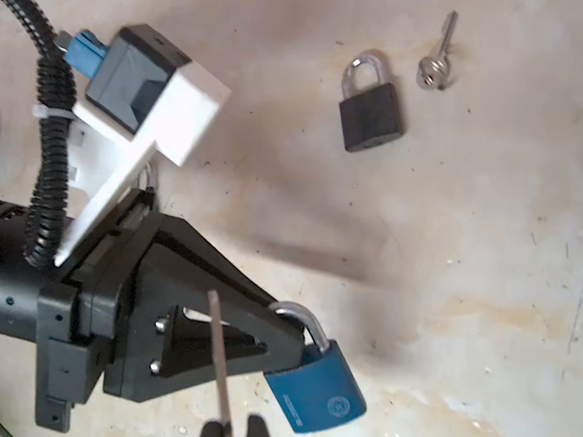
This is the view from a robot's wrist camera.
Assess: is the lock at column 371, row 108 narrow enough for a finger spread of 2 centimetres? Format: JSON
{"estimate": false}

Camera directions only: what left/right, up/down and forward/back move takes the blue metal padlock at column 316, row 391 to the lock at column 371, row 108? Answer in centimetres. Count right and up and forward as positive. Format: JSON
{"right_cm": 3.9, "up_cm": 12.6, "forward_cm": 4.7}

